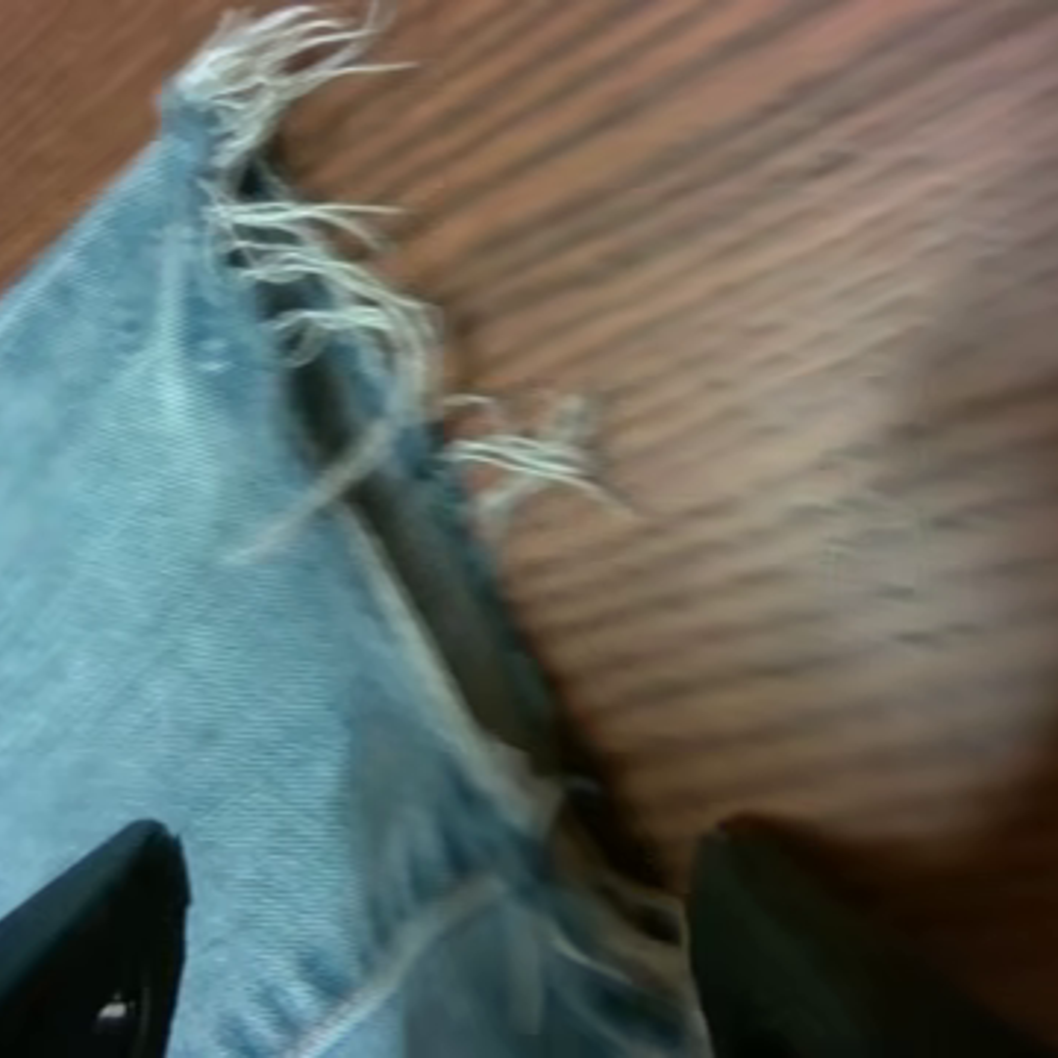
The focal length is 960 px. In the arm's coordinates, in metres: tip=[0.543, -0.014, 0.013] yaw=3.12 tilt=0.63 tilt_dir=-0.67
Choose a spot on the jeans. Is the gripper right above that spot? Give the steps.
Jeans: pixel (54, 650)
Going straight down, the gripper lands at: (512, 816)
Gap right in the image ~ -0.082 m
Gap up in the image ~ 0.010 m
Image right, in the arm's axes = (cos(yaw), sin(yaw)) = (cos(3.12), sin(3.12)) = (-1.000, 0.022)
Image up, in the arm's axes = (-sin(yaw), cos(yaw)) = (-0.022, -1.000)
Move = gap right * image right + gap up * image up = -0.082 * (-1.000, 0.022) + 0.010 * (-0.022, -1.000) = (0.082, -0.012) m
Target = tip + move = (0.543, -0.014) + (0.082, -0.012) = (0.625, -0.026) m
Distance to move = sqrt(0.082**2 + (-0.012)**2) = 0.083 m
Lined up (within 0.02 m)? 0.083 >= 0.02, so no
